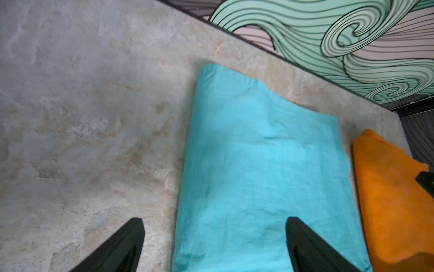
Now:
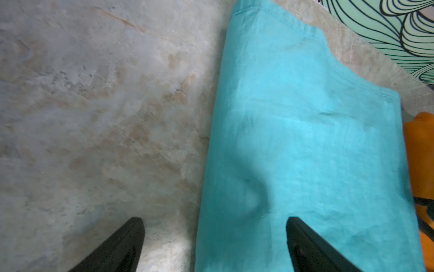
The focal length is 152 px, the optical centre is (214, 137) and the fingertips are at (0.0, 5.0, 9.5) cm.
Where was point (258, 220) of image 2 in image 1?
[217, 216]
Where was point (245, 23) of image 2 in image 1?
[206, 82]
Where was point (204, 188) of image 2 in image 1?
[180, 196]
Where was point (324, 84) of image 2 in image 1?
[266, 117]
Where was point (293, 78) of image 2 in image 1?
[240, 116]
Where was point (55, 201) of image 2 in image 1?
[80, 206]
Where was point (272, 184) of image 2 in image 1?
[227, 189]
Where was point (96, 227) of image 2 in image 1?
[105, 223]
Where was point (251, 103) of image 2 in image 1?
[210, 135]
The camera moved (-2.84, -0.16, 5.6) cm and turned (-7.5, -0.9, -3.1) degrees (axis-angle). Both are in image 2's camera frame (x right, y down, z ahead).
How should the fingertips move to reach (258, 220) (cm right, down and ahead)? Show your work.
Match in image 1: (217, 216)
Lens distortion: small
Without the rotation = (217, 216) rotated by (7.5, 0.9, 3.1) degrees = (216, 192)
Disparity in x = 216 - 258 = -42 px
Pixels from centre = 216 - 214 = 2 px
Depth = (focal length * move right - pixels from centre * move ahead) / disparity = (152 * (-2.84) - 2 * 5.6) / (-42) = (-431.68 - 11.2) / (-42) = -442.88 / (-42) = 10.5 cm
Right of the camera ≈ 3.0 cm
Down from the camera ≈ 5.4 cm
Offset = (right, down, depth) - fingertips = (3.0, 5.4, 10.5) - (0.0, 5.0, 9.5) = (3.0, 0.4, 1.0) cm
Between the fingers? maybe
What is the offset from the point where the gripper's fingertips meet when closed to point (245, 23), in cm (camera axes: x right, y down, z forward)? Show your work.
Match in image 1: (206, 82)
Lens distortion: small
Without the rotation = (206, 82) rotated by (7.5, 0.9, 3.1) degrees = (212, 58)
Disparity in y = 58 - 23 = 35 px
Pixels from centre = 58 - 137 = -79 px
Depth = (focal length * move down - pixels from centre * move ahead) / disparity = (152 * (-0.16) - (-79) * 5.6) / 35 = (-24.32 - (-442.4)) / 35 = 418.08 / 35 = 11.9 cm
Right of the camera ≈ 2.4 cm
Down from the camera ≈ -8.3 cm
Offset = (right, down, depth) - fingertips = (2.4, -8.3, 11.9) - (0.0, 5.0, 9.5) = (2.4, -13.3, 2.4) cm
Between the fingers? no
